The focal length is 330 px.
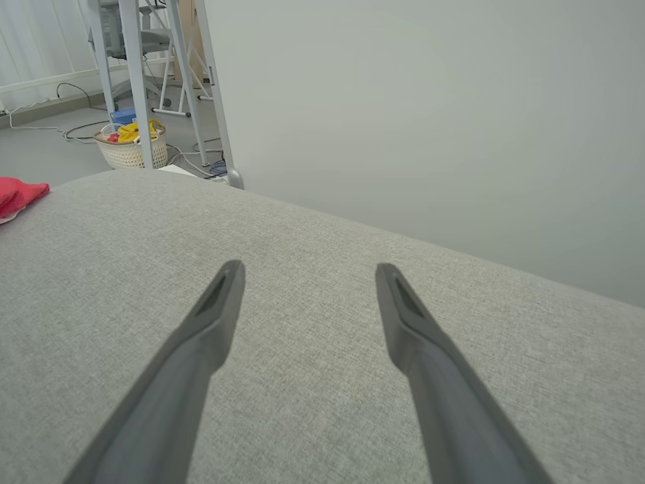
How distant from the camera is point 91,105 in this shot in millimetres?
2502

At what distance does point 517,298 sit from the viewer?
237mm

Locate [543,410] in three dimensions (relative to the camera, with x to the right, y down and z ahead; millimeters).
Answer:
(106, 81, 164)

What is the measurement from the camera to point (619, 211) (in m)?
0.381

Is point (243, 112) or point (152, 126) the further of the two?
point (152, 126)

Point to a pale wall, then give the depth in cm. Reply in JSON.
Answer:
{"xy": [473, 100], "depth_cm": 40.6}

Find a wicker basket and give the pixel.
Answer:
[132,149]

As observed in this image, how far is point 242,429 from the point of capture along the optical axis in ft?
0.503

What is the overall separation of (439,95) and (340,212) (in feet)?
0.841

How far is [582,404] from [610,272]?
33.2 cm

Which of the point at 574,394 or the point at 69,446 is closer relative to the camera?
the point at 69,446

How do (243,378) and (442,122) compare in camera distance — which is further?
(442,122)

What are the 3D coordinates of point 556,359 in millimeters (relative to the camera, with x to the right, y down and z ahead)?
(130, 66, 191)

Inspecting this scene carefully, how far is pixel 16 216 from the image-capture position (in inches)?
13.79

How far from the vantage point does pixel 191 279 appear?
0.242 metres

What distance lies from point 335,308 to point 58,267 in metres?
0.236

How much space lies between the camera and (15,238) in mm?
306

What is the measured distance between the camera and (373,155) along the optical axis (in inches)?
20.50

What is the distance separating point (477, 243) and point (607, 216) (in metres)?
0.148
